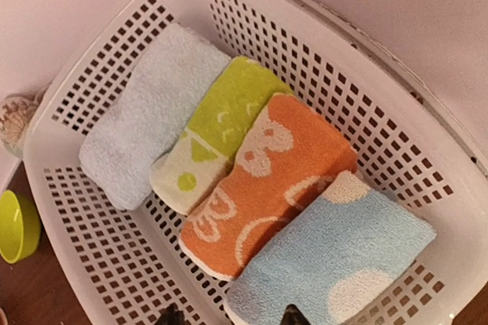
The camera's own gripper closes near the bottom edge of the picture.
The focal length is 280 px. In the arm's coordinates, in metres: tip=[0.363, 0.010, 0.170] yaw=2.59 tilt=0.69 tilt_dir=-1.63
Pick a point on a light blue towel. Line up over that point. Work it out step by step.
Light blue towel: at (354, 240)
Where the gripper would land: (278, 276)
Offset right in the image ≈ 0.047 m
Offset up in the image ≈ 0.021 m
Image right, in the arm's axes = (cos(yaw), sin(yaw)) = (cos(2.59), sin(2.59)) = (-0.852, 0.524)
Image up, in the arm's axes = (-sin(yaw), cos(yaw)) = (-0.524, -0.852)
Move = offset right × image right + offset up × image up = 0.047 × (-0.852, 0.524) + 0.021 × (-0.524, -0.852) = (-0.051, 0.007) m
Target = tip + move = (0.363, 0.010) + (-0.051, 0.007) = (0.312, 0.017) m
Distance to move = √((-0.051)² + 0.007²) = 0.051 m
Lined up before the move (within 0.02 m)? 0.051 ≥ 0.02, so no
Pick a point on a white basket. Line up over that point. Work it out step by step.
White basket: at (126, 267)
Where the gripper would land: (278, 276)
Offset right in the image ≈ -0.143 m
Offset up in the image ≈ -0.008 m, after correcting for the viewing angle (in raw pixels, the point is above the landing spot)
Image right, in the arm's axes = (cos(yaw), sin(yaw)) = (cos(2.59), sin(2.59)) = (-0.852, 0.524)
Image up, in the arm's axes = (-sin(yaw), cos(yaw)) = (-0.524, -0.852)
Move = offset right × image right + offset up × image up = -0.143 × (-0.852, 0.524) + (-0.008) × (-0.524, -0.852) = (0.126, -0.068) m
Target = tip + move = (0.363, 0.010) + (0.126, -0.068) = (0.489, -0.058) m
Distance to move = √(0.126² + (-0.068)²) = 0.143 m
Lined up before the move (within 0.02 m)? 0.143 ≥ 0.02, so no
